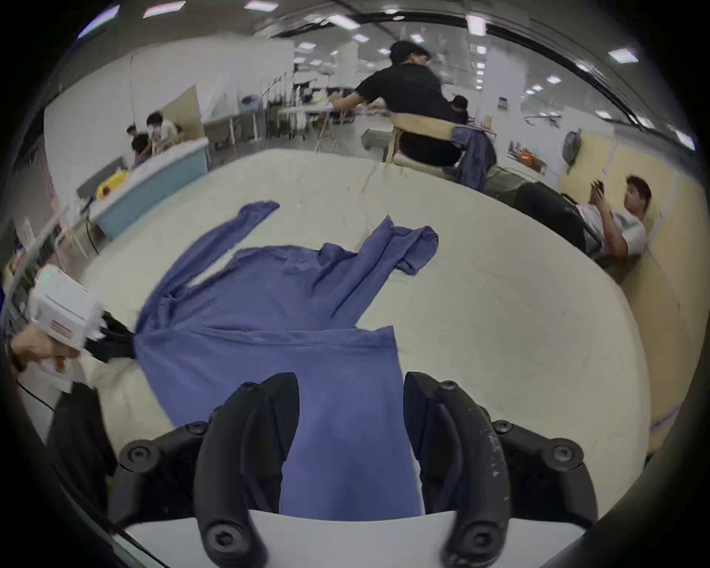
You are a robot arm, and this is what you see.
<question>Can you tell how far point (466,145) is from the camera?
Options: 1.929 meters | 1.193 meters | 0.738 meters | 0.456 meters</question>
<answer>0.738 meters</answer>
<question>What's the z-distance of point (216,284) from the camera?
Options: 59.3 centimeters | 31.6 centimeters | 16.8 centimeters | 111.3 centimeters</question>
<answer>31.6 centimeters</answer>
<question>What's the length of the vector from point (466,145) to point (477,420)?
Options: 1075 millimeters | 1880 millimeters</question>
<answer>1075 millimeters</answer>
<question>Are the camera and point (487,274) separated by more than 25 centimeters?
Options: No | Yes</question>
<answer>Yes</answer>
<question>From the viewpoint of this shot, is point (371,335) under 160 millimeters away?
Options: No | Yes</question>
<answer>No</answer>
